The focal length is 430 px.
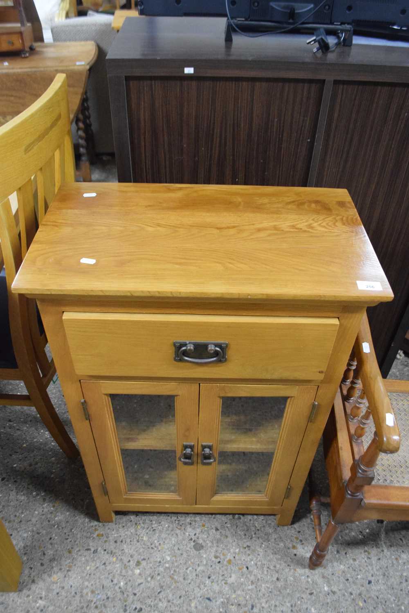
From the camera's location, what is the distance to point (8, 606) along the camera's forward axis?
3.36 feet

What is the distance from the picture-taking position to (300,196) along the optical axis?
0.90 m

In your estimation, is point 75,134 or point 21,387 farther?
point 75,134

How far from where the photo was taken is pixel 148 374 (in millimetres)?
799

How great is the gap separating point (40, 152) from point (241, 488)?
0.92 m

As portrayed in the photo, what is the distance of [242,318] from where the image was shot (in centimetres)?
72

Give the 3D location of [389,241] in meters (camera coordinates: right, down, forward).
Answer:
(0.52, -0.18, 1.20)

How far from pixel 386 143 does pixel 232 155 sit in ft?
1.21

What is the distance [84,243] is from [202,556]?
88 cm

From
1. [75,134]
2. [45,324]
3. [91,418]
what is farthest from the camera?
[75,134]

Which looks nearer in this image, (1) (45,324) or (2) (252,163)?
(1) (45,324)

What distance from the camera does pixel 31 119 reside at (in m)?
0.82

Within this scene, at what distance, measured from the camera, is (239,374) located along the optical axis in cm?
80

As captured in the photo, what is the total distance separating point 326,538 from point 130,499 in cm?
49

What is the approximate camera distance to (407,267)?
1.25 meters

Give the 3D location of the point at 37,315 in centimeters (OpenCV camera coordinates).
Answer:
(-43, 2, 111)

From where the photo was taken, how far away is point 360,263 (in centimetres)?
73

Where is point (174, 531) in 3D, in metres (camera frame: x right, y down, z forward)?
(-0.08, 0.62, 1.17)

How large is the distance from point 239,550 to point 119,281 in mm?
862

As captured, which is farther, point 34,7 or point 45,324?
point 34,7

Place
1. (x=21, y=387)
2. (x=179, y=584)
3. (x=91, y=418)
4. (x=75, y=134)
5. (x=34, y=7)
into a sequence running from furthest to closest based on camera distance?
(x=75, y=134), (x=34, y=7), (x=21, y=387), (x=179, y=584), (x=91, y=418)

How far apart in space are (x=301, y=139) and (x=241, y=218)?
33 centimetres

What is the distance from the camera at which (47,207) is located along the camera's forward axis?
104 centimetres
